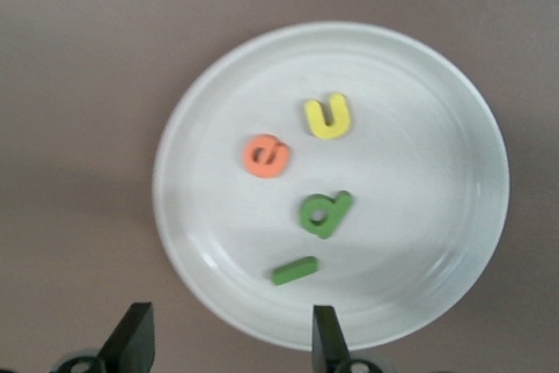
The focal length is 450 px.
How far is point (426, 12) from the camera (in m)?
0.247
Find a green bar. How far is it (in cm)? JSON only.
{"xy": [303, 267], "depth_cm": 28.7}
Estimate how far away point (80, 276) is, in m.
0.313
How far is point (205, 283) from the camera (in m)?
0.285
